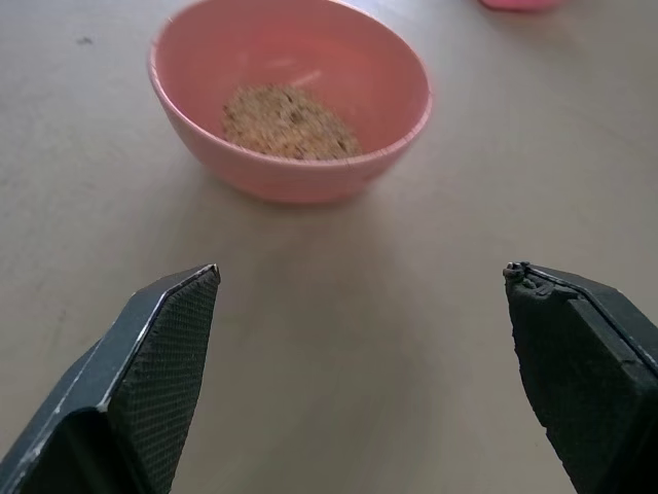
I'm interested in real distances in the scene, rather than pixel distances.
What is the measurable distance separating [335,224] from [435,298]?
2.34 inches

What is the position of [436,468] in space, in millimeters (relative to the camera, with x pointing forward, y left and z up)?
(139, -38, -74)

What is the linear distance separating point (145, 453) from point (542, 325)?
0.076 m

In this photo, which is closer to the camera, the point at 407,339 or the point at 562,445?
the point at 562,445

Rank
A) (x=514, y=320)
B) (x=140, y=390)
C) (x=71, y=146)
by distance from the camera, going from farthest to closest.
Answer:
(x=71, y=146) > (x=514, y=320) > (x=140, y=390)

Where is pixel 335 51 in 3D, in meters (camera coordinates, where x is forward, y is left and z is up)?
(0.231, -0.006, 0.114)

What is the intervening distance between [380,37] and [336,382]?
0.579 ft

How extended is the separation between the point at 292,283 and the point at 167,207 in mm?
71

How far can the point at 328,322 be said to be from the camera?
0.172m

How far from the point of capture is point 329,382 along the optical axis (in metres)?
0.155

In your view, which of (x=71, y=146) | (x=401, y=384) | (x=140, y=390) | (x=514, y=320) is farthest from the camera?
(x=71, y=146)

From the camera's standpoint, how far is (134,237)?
0.181 m

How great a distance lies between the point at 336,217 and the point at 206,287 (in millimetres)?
119

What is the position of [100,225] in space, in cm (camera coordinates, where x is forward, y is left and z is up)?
(18.1, 10.1, 1.2)

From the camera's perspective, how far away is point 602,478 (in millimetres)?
65

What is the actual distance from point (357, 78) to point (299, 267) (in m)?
0.116

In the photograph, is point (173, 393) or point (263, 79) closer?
point (173, 393)

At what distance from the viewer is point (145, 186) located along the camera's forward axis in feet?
0.643

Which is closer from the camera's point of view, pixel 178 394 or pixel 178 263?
pixel 178 394

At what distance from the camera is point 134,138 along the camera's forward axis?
0.210 m

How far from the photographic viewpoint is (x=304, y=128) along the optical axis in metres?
0.224

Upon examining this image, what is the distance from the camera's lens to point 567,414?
74 millimetres

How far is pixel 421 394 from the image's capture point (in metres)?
0.157
